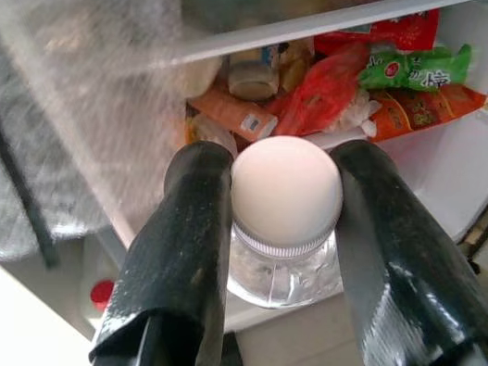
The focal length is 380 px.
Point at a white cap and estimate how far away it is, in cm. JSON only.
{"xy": [286, 183], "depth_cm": 8.9}
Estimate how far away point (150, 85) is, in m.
0.304
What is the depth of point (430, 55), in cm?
52.8
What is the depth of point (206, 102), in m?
0.547
